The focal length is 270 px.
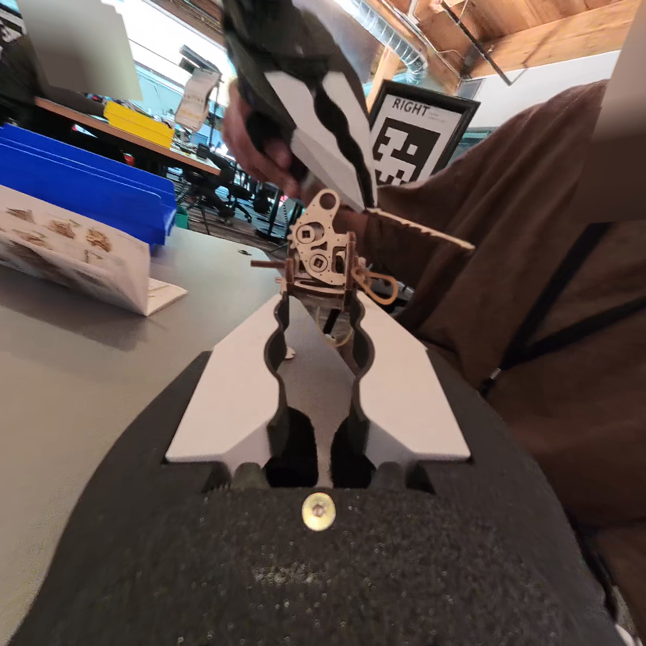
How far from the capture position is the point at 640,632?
187mm

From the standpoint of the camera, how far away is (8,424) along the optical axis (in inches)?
6.58

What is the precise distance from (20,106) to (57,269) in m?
1.769

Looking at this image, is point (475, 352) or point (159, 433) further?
point (475, 352)

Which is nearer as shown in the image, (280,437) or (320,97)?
(280,437)

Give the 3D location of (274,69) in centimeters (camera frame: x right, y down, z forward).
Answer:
(-3.1, -16.3, 17.4)

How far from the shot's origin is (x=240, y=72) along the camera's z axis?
16.6cm

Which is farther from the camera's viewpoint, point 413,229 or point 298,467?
point 298,467

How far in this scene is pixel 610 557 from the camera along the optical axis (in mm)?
217

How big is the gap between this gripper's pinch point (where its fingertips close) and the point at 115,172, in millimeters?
615

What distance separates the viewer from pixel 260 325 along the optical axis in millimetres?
107

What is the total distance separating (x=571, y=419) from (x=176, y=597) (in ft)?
1.118

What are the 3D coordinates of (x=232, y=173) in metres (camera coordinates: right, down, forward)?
(-1.089, -1.801, 3.257)

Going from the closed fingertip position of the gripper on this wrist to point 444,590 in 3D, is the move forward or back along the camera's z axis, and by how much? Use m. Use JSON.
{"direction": "back", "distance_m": 0.112}

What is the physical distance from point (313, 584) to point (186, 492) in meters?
0.031

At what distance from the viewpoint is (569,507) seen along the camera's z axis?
25.4 cm

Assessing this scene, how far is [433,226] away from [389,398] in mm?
407

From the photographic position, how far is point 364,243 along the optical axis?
17.88 inches

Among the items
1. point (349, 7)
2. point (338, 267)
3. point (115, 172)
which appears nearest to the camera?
point (338, 267)

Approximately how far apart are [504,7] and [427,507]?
525.7cm

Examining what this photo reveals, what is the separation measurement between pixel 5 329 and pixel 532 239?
1.719 ft

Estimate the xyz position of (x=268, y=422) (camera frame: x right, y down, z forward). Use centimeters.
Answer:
(-1.4, 2.6, 7.0)

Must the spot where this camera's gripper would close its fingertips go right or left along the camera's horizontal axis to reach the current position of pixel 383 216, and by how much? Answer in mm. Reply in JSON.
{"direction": "right", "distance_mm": 37}

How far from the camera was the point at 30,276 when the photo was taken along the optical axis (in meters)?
0.295

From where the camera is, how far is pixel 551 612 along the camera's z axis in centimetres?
3.9

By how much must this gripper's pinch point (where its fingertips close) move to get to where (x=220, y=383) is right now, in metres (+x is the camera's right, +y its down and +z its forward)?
(-0.031, 0.033, -0.071)

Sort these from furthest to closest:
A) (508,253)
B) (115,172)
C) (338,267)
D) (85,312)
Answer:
(115,172), (508,253), (85,312), (338,267)
